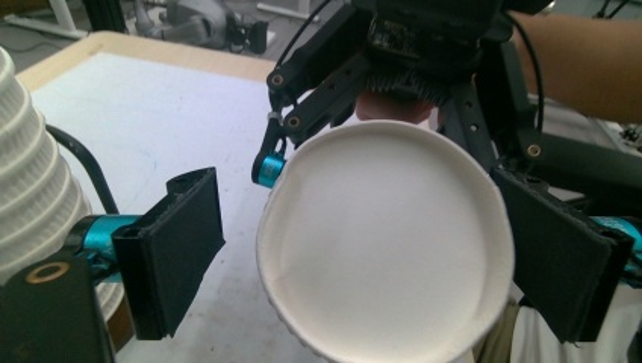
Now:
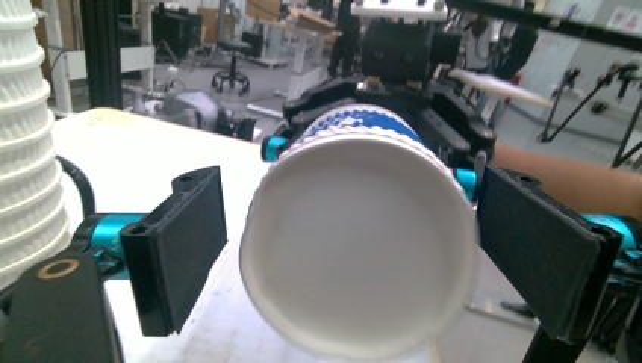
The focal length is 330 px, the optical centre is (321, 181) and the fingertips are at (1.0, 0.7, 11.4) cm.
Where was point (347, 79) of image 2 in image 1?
[357, 5]
